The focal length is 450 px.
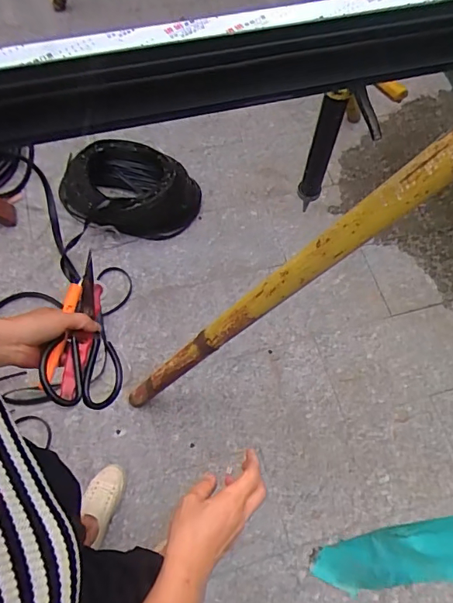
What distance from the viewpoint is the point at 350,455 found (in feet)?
4.68

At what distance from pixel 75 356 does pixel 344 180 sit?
5.072 feet

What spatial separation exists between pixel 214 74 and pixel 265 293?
18.55 inches

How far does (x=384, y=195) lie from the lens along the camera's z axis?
655 millimetres

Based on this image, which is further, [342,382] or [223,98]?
[342,382]

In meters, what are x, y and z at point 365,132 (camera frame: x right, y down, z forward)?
(0.593, -0.719, 1.930)

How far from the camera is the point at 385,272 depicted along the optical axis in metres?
1.67

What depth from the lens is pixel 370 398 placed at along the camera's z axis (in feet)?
4.90

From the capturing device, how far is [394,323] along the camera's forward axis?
63.40 inches

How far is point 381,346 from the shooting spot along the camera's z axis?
1567mm

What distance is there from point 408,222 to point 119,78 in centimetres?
153.4

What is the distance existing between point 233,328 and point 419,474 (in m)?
0.85

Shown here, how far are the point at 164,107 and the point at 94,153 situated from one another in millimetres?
1398

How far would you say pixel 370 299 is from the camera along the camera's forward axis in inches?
64.53

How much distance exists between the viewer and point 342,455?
56.02 inches

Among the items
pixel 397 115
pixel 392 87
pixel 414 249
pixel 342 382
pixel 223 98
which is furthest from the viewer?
pixel 397 115

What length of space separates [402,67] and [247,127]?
1.47 meters

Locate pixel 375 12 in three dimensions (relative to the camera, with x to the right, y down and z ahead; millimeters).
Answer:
(158, -305, 479)

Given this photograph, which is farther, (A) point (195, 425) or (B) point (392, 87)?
(A) point (195, 425)

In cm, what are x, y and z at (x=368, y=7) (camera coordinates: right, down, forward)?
(15.1, -31.2, 48.1)

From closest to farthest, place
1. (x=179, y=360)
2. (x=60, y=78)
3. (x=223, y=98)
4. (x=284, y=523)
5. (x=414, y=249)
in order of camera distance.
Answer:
(x=60, y=78) → (x=223, y=98) → (x=179, y=360) → (x=284, y=523) → (x=414, y=249)

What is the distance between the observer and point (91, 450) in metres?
1.42

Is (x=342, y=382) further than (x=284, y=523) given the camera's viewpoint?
Yes
